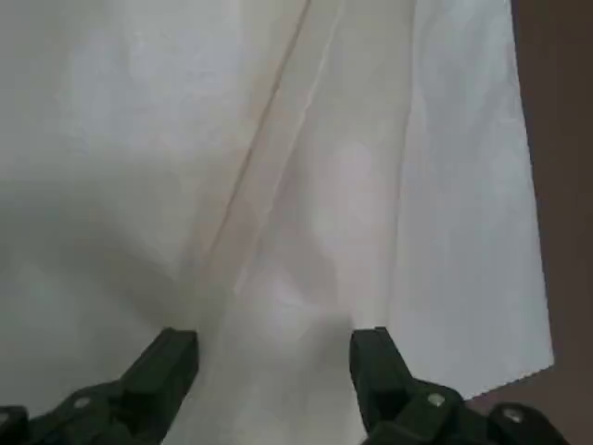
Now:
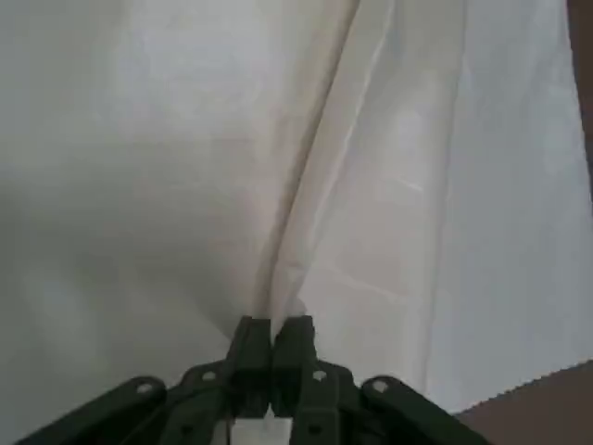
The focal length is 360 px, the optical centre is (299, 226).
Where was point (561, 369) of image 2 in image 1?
[508, 382]
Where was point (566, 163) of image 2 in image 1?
[514, 191]
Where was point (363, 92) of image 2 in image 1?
[316, 126]
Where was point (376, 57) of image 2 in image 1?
[329, 92]
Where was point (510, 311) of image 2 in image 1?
[460, 331]
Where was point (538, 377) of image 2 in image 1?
[485, 391]
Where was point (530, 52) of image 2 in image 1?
[481, 85]
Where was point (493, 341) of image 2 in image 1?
[442, 359]
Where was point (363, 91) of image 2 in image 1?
[316, 125]
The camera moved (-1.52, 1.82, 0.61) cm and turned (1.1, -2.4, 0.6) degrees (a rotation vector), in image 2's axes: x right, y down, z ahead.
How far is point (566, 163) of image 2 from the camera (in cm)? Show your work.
Match in image 1: (514, 191)
Lens distortion: small
With the camera's turn undone = (514, 191) rotated by (-1.1, 2.4, -0.6) degrees = (534, 195)
Parallax in x = 534 − 566 = -32 px
Pixels from centre = 534 − 299 = 235 px
Depth = (focal length × move right − pixels from centre × move ahead) / parallax = (360 × (-1.52) − 235 × 0.61) / (-32) = (-547.2 − 143.35) / (-32) = -690.55 / (-32) = 21.6 cm
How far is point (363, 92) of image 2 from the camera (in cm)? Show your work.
Match in image 1: (316, 126)
Lens distortion: small
With the camera's turn undone = (316, 126) rotated by (-1.1, 2.4, -0.6) degrees = (330, 133)
Parallax in y = 133 − 92 = 41 px
Pixels from centre = 133 − 226 = -93 px
Depth = (focal length × move down − pixels from centre × move ahead) / parallax = (360 × 1.82 − (-93) × 0.61) / 41 = (655.2 − (-56.73)) / 41 = 711.93 / 41 = 17.4 cm
